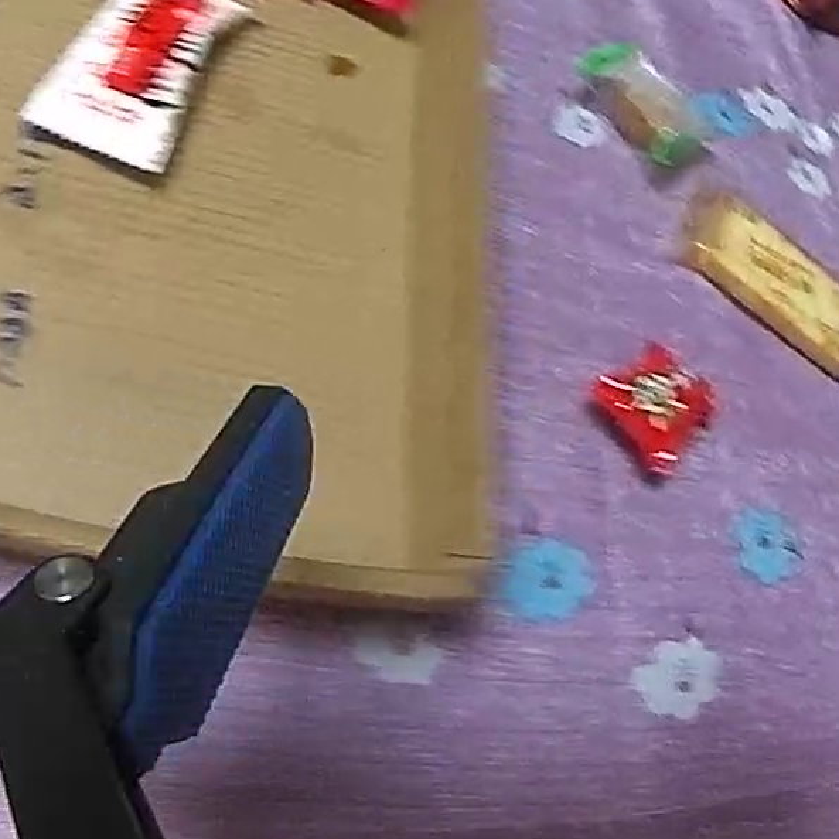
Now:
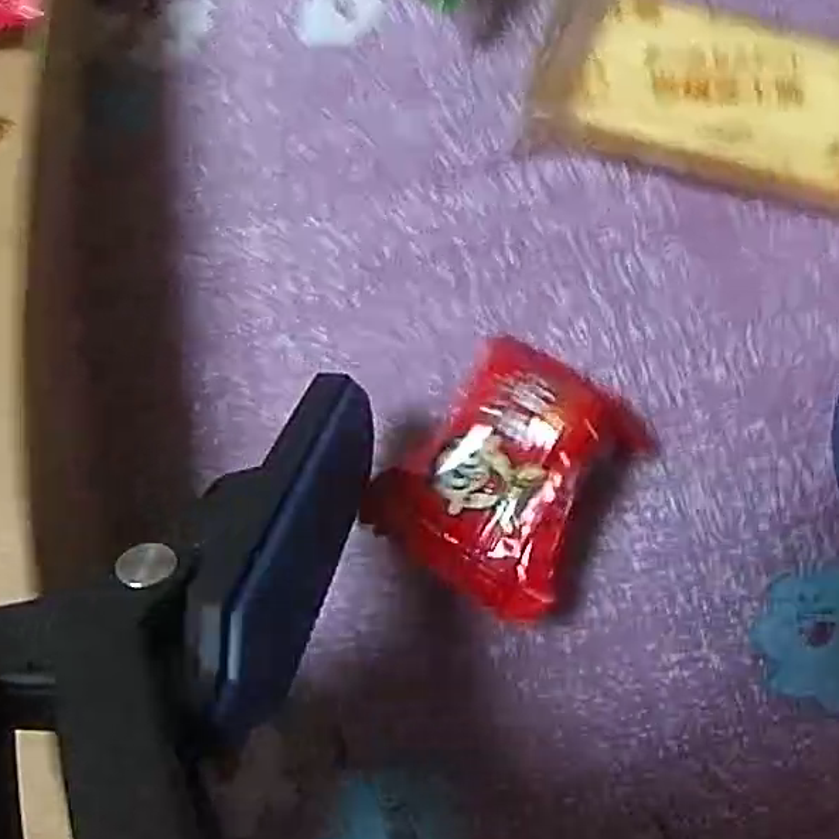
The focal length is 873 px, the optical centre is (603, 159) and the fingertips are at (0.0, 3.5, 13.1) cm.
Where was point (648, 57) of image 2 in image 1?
[749, 240]
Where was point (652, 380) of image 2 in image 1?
[714, 393]
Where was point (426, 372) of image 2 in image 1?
[608, 340]
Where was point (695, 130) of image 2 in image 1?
[763, 286]
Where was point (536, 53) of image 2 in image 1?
[688, 208]
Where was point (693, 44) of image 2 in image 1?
[769, 243]
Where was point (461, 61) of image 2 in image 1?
[641, 189]
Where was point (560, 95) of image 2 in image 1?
[707, 239]
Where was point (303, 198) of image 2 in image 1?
[551, 222]
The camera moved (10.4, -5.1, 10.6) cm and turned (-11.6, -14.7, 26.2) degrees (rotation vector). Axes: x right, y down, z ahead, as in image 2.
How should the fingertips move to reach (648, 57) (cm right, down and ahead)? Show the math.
Match in image 1: (749, 240)
Lens distortion: small
Corrected for the turn = (749, 240) rotated by (11.6, 14.7, -26.2) degrees = (972, -67)
Parallax in x = 972 − 648 = 324 px
Pixels from centre = 972 − 603 = 369 px
Depth = (focal length × move right − pixels from centre × move ahead) ÷ parallax = (873 × 10.4 − 369 × 10.6) ÷ 324 = (9079.2 − 3911.4) ÷ 324 = 5167.8 ÷ 324 = 16.0 cm
Right of the camera = (x − centre x) × depth ÷ focal length = (648 − 603) × 16.0 ÷ 873 = 0.8 cm
Down from the camera = (y − centre y) × depth ÷ focal length = (57 − 159) × 16.0 ÷ 873 = -1.9 cm
Offset = (right, down, depth) − fingertips = (0.8, -1.9, 16.0) − (0.0, 3.5, 13.1) = (0.8, -5.4, 2.9) cm
Would the fingertips close on that exact spot? no
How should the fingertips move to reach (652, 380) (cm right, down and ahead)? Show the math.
Match in image 1: (714, 393)
Lens distortion: small
Corrected for the turn = (714, 393) rotated by (11.6, 14.7, -26.2) degrees = (1000, 99)
Parallax in x = 1000 − 652 = 348 px
Pixels from centre = 1000 − 603 = 397 px
Depth = (focal length × move right − pixels from centre × move ahead) ÷ parallax = (873 × 10.4 − 397 × 10.6) ÷ 348 = (9079.2 − 4208.2) ÷ 348 = 4871 ÷ 348 = 14.0 cm
Right of the camera = (x − centre x) × depth ÷ focal length = (652 − 603) × 14.0 ÷ 873 = 0.8 cm
Down from the camera = (y − centre y) × depth ÷ focal length = (380 − 159) × 14.0 ÷ 873 = 3.5 cm
Offset = (right, down, depth) − fingertips = (0.8, 3.5, 14.0) − (0.0, 3.5, 13.1) = (0.8, 0.0, 0.9) cm
Would the fingertips close on that exact spot? maybe
